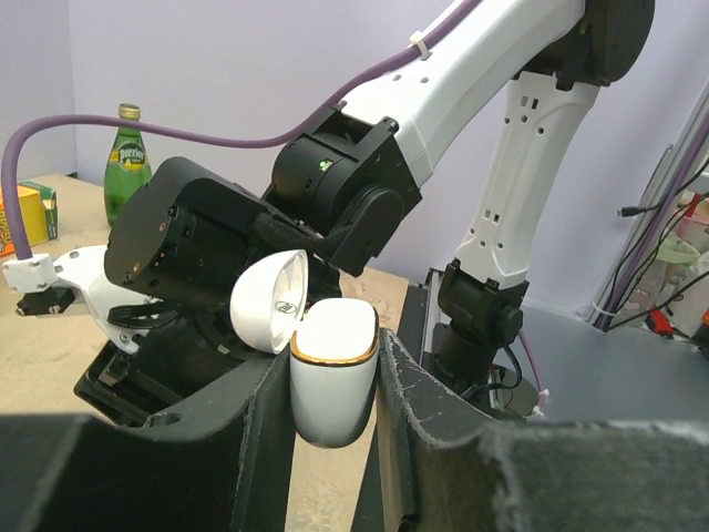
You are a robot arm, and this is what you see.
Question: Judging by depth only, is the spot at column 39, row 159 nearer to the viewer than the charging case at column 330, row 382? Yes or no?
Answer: No.

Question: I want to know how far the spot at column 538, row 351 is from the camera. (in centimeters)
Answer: ~62.1 centimeters.

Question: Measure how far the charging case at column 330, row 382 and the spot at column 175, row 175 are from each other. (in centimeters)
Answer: ~13.7 centimeters.

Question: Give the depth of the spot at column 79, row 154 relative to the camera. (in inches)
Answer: ~33.5 inches.

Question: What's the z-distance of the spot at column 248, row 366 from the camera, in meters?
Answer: ~0.104 meters.

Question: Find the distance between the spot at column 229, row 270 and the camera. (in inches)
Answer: ~8.5 inches.

